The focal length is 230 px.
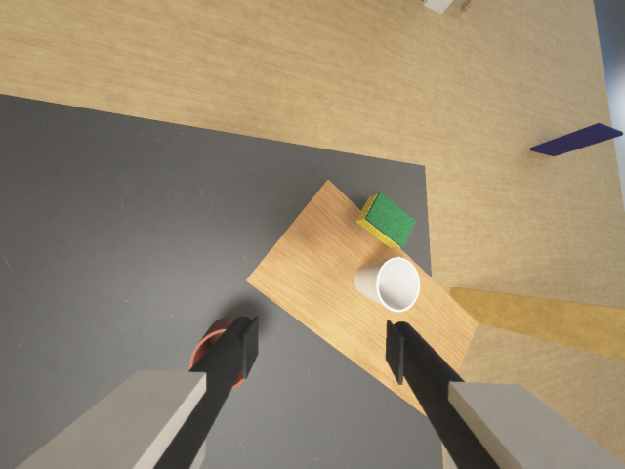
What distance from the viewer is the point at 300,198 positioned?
0.396m

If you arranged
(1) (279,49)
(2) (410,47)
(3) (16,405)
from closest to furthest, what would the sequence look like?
(3) (16,405), (1) (279,49), (2) (410,47)

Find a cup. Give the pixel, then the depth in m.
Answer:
(391,283), 0.407 m

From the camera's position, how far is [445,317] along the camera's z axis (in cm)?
48.3

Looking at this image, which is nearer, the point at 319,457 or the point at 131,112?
the point at 319,457

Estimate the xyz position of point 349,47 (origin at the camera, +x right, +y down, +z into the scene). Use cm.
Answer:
(26.3, -134.5, 165.0)

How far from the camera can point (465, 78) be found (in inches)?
81.68

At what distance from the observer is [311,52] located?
5.036 ft

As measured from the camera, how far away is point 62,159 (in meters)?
0.290

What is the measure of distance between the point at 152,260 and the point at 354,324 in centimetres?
33.1

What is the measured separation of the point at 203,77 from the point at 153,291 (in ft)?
4.624

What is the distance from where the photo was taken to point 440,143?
6.178ft

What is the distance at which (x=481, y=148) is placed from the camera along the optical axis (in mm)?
2060

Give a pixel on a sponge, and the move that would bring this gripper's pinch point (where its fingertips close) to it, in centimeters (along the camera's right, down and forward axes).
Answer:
(386, 221), offset (12.6, -8.5, 27.1)

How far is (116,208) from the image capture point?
30.4cm

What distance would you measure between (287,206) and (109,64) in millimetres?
1439

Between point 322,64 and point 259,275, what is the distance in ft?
5.618

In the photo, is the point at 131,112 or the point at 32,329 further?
the point at 131,112

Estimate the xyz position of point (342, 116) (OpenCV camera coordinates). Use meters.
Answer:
(0.204, -0.806, 1.572)
